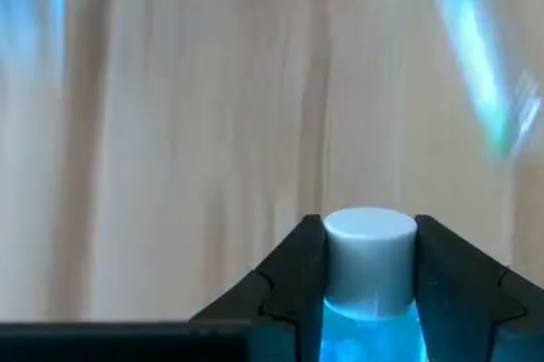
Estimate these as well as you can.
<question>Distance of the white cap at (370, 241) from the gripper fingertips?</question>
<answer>Straight-line range from the fingertips to the white cap at (370, 241): 2.3 cm.</answer>
